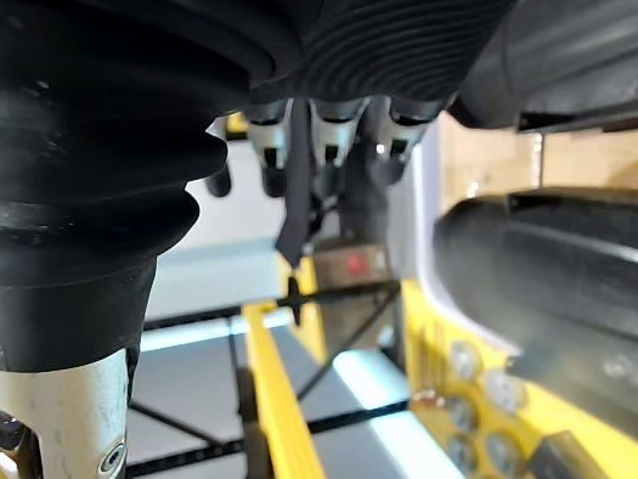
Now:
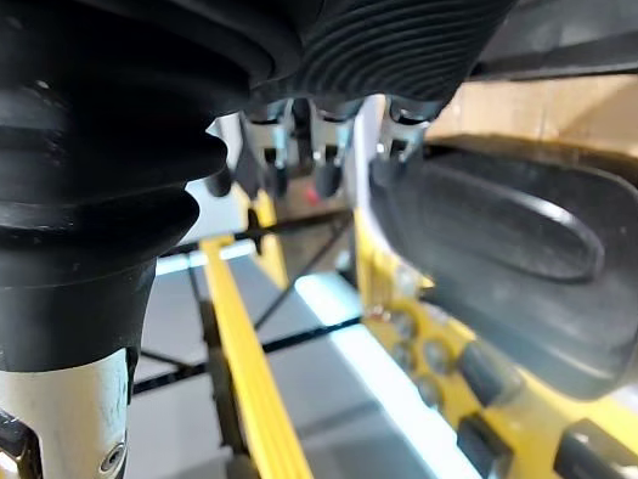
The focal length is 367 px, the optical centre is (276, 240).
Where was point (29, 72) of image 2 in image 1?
on the gripper
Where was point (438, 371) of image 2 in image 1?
[505, 472]
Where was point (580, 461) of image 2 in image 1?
out of view
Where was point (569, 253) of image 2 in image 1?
out of view
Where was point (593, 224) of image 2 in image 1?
out of view
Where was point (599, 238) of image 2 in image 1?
out of view
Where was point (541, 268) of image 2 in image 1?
out of view
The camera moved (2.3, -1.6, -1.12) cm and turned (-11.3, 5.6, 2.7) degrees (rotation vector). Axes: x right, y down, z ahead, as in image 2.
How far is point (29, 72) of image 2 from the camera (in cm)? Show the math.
Match in image 1: it moves with the camera, so can't triangulate
Depth: about 4.0 cm
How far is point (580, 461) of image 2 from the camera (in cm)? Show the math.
Match in image 1: out of view, so can't triangulate
Depth: about 51.5 cm
